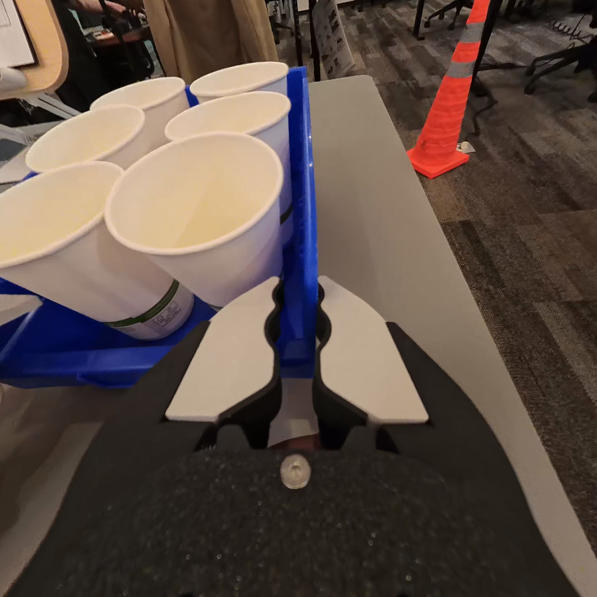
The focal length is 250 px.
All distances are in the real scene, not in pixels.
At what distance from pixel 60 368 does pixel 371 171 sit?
34.8cm

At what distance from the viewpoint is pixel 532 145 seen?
151.0cm

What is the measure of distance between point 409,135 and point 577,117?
3.366 ft

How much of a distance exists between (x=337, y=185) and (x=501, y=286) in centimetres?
105.6

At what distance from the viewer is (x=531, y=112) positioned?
1.722 meters

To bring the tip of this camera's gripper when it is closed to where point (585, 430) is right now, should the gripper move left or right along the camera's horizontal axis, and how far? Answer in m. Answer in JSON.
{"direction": "right", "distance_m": 0.826}

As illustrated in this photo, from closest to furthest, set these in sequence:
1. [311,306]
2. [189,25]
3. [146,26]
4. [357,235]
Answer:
1. [311,306]
2. [357,235]
3. [189,25]
4. [146,26]

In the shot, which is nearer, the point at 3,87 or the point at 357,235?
the point at 357,235

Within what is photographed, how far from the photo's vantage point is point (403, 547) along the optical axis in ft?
0.133

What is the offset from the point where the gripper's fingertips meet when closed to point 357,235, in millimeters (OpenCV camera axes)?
(61, -54, 110)

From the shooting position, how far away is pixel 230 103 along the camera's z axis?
181mm

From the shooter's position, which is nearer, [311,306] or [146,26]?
[311,306]

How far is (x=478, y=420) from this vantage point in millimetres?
62

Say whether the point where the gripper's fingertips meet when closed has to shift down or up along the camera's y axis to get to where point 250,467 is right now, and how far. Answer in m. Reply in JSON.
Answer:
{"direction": "down", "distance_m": 0.043}

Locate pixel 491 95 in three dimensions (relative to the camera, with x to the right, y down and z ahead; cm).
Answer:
(147.3, -155.2, 191.6)

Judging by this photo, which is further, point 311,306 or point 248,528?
point 311,306

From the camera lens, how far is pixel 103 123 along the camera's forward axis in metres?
0.193

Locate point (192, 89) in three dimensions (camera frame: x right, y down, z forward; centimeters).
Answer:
(-9.3, -18.3, 21.9)

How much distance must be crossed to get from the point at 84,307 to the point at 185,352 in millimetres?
112

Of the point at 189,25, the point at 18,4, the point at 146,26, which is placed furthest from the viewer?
the point at 146,26

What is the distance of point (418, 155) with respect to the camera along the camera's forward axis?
150.5cm

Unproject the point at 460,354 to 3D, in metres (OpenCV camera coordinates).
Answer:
(0.112, 0.039, 0.174)

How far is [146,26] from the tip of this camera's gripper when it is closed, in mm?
2606

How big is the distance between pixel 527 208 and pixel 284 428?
1.646 metres

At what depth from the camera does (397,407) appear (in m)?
0.065

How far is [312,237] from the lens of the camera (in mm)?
120

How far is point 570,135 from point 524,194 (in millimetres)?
693
